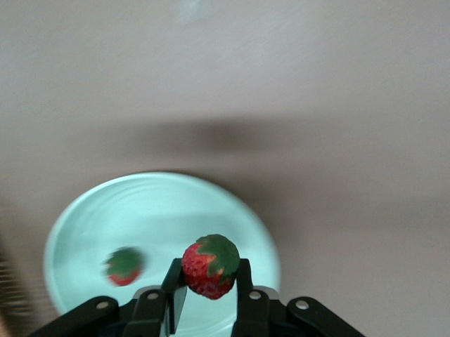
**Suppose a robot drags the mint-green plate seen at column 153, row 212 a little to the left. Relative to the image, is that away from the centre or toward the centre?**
away from the centre

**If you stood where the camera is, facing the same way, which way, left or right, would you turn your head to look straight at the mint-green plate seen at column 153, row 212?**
left

